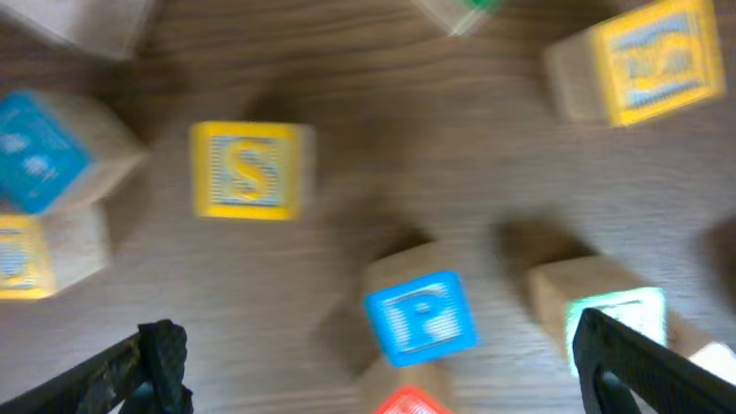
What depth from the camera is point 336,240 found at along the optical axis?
0.160m

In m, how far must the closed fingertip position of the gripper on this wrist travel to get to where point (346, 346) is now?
0.079

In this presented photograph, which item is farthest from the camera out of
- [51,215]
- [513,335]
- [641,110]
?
[513,335]

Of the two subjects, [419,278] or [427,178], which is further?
[427,178]

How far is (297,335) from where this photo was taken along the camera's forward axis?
0.168 meters

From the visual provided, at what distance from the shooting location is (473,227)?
6.18 inches

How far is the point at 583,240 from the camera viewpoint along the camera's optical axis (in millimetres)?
157

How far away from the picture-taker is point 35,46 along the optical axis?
147 mm

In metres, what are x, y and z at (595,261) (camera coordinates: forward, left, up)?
(0.151, -0.093, -0.022)

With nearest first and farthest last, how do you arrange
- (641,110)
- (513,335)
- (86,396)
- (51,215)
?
(86,396)
(641,110)
(51,215)
(513,335)

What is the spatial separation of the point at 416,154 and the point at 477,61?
43 mm

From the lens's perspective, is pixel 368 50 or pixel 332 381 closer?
pixel 368 50

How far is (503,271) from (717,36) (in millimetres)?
120

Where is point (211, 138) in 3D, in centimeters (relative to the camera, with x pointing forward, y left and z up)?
(12.0, 5.1, 2.3)

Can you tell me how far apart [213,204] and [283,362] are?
0.087 meters

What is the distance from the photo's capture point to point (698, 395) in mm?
55

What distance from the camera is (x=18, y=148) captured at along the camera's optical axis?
0.404 feet

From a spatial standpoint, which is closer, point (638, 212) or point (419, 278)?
point (419, 278)

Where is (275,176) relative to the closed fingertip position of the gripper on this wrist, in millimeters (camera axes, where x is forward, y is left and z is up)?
(27, 29, 44)

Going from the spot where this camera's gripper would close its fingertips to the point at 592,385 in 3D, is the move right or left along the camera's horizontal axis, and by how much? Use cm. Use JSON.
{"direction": "right", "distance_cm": 5.0}

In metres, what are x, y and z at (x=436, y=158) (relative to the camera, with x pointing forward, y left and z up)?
(0.152, -0.028, 0.020)

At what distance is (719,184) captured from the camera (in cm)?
15.1

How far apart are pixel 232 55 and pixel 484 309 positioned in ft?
0.488

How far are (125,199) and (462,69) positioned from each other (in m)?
0.150

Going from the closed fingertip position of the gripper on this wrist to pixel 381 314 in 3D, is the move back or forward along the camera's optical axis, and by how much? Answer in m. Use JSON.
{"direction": "forward", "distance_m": 0.034}

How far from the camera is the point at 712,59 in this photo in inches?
5.61

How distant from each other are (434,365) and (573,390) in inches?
2.60
